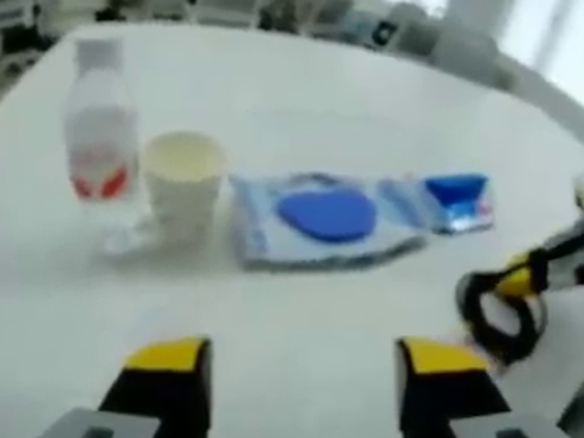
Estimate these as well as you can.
the paper cup length ... 0.091 m
camera range to the paper cup ... 0.245 m
